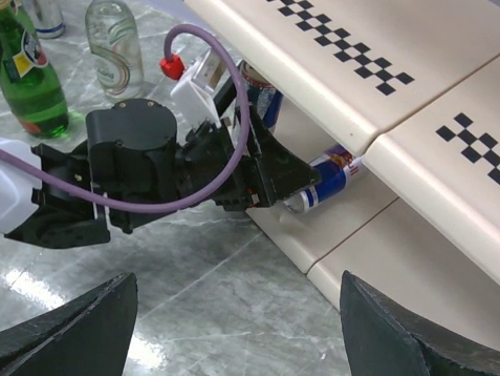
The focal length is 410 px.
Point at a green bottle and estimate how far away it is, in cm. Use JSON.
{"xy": [29, 84], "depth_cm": 47.9}
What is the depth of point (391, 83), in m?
0.334
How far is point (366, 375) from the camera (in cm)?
11.2
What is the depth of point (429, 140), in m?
0.305
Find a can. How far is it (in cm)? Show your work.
Pixel: (48, 19)
Edges: (33, 12), (58, 5)
Span in pixels = √((58 − 33)² + (12 − 5)²) = 26 px
Real span ≈ 4.0 cm
Distance = focal length × real span / span in pixels = 410 × 4.0 / 26 = 63.1 cm
